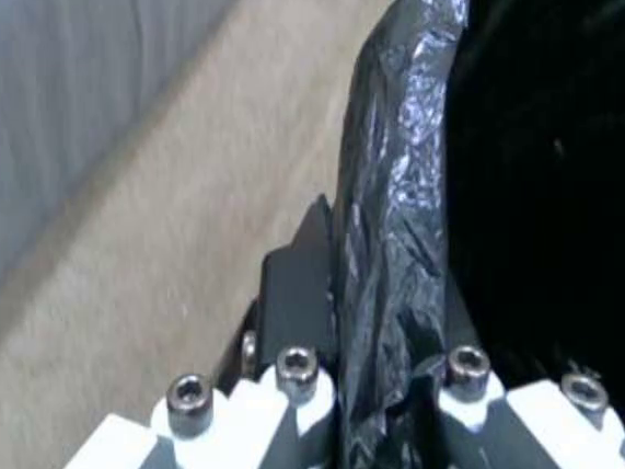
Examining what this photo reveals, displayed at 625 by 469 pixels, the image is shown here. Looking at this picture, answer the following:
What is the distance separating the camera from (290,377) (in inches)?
3.63

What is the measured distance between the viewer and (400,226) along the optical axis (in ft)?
0.34

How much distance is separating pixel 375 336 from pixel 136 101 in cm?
49.4

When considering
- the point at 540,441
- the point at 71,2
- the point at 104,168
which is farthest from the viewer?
the point at 104,168

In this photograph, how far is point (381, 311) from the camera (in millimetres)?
97

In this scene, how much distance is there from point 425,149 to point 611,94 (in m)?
0.12

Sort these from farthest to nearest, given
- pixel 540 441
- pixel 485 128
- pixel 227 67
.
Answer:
1. pixel 227 67
2. pixel 485 128
3. pixel 540 441

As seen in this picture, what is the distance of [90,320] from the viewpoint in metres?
0.44

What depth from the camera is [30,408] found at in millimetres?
395

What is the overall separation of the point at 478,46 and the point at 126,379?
13.70 inches

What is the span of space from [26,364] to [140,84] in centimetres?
23.1

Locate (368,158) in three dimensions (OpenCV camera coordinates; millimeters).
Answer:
(11, -12, 112)

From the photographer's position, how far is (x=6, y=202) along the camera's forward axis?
0.40 m

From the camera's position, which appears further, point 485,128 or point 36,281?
point 36,281

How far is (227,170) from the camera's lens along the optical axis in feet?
1.77

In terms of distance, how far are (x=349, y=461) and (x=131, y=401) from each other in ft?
1.18

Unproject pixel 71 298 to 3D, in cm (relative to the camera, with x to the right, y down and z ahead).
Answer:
(-20.3, 4.0, 44.4)

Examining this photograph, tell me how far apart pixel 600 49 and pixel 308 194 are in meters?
0.37

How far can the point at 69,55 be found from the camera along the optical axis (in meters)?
0.42

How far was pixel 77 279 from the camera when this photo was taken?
0.45 meters

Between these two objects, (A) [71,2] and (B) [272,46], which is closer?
(A) [71,2]

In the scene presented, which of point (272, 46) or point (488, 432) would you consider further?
point (272, 46)

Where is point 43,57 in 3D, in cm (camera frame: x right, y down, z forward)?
(-20.4, -10.0, 39.8)
